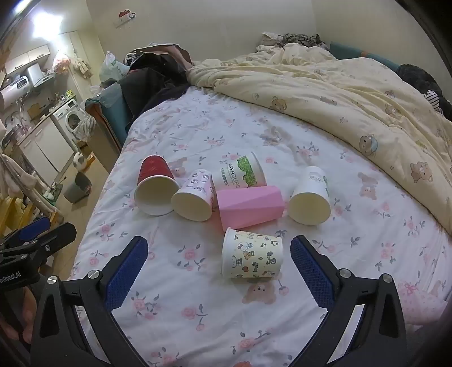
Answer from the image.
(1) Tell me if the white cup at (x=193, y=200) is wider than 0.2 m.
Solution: no
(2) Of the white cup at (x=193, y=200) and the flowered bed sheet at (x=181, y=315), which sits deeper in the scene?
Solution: It's the white cup.
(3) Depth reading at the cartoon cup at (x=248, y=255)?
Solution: Depth: 0.187 m.
